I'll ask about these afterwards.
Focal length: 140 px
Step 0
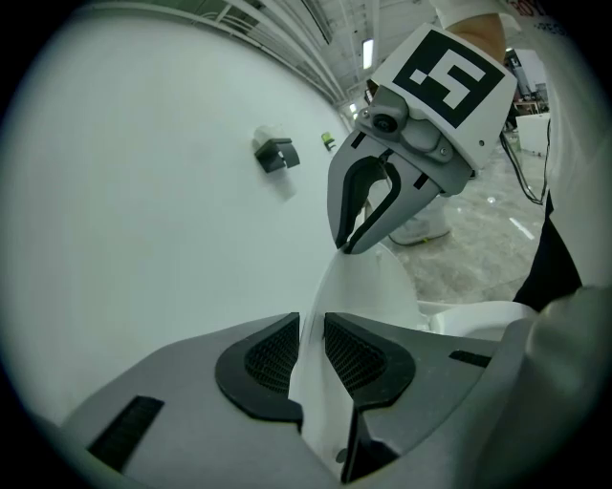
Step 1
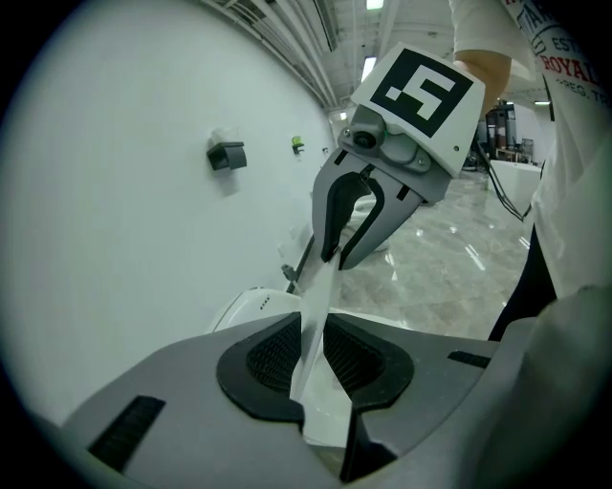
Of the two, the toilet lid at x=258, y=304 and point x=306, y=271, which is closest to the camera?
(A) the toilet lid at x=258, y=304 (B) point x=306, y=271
A
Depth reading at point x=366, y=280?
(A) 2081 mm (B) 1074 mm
B
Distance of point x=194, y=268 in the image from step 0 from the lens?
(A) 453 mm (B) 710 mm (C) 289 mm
C
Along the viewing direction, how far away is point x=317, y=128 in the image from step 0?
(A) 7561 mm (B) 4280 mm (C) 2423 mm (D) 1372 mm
D
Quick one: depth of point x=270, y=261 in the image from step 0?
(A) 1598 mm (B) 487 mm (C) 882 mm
B
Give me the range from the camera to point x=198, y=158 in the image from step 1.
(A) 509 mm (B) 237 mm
A
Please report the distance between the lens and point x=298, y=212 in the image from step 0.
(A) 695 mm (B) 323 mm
A
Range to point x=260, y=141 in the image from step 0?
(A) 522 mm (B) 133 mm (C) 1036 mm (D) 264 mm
A
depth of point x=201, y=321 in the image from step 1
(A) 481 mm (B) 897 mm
A
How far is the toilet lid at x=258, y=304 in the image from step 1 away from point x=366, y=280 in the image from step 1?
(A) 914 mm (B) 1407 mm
A
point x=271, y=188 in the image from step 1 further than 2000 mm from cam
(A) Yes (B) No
B
